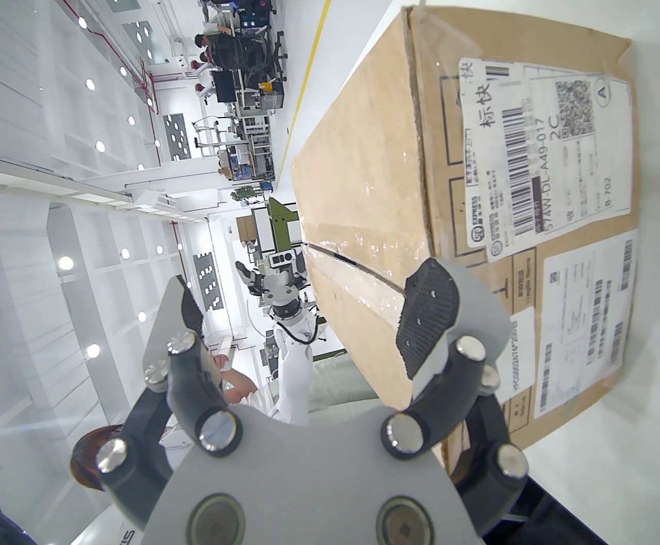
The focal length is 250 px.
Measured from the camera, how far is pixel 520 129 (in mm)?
98

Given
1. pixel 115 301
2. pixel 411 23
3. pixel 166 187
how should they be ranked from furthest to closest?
pixel 166 187, pixel 115 301, pixel 411 23

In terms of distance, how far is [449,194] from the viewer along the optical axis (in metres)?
0.097

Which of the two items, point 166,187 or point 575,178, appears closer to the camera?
point 575,178

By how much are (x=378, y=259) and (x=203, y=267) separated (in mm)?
7395

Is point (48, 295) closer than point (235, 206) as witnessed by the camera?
Yes

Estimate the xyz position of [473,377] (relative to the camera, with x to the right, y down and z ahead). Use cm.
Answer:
(4.4, 3.3, 6.7)

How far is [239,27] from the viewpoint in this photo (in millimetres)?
3562

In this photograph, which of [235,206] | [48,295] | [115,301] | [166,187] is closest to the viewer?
[48,295]

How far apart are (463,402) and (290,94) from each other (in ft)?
13.899

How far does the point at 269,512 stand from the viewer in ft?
0.144

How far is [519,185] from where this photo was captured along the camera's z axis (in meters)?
0.103

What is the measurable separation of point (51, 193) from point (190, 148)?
3149mm

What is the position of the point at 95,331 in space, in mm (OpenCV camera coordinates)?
(-4047, 1265, 4257)

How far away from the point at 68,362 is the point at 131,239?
2.718 metres

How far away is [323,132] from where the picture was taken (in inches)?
7.72

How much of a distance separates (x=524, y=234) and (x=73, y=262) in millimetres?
5919

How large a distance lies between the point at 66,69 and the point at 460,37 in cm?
633.6

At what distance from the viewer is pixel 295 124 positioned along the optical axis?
3522 millimetres

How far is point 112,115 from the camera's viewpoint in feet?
15.506

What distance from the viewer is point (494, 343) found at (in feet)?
0.246

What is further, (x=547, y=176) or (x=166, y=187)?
(x=166, y=187)

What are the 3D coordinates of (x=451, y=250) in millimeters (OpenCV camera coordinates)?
(56, -5, 101)
